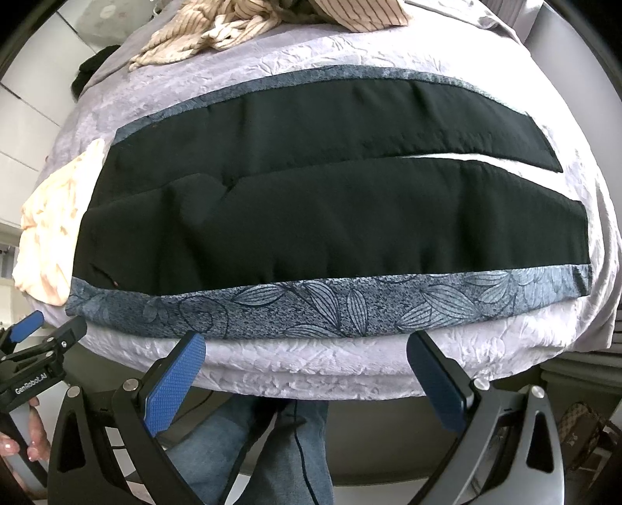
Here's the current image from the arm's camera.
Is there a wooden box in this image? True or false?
False
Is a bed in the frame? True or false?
True
